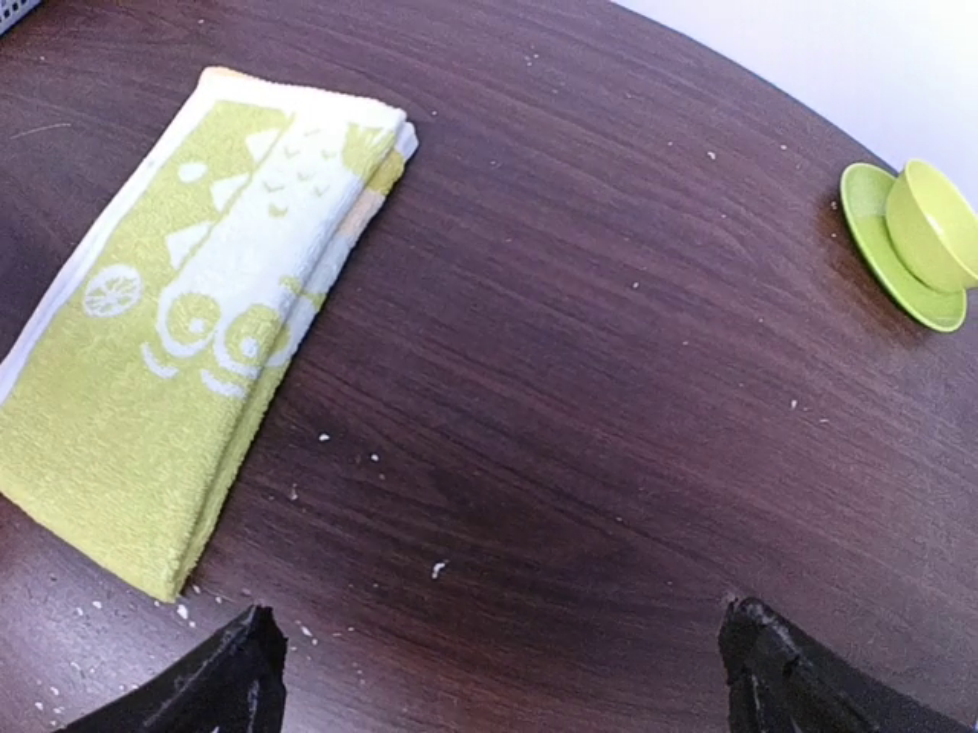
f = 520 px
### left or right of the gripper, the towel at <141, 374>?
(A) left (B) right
A

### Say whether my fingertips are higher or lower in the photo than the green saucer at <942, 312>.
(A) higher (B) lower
B

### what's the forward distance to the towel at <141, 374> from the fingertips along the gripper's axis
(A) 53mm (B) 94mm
B

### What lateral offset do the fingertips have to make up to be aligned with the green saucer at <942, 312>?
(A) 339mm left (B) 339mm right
B

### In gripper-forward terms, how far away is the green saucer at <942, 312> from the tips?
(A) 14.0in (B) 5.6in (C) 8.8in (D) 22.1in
C

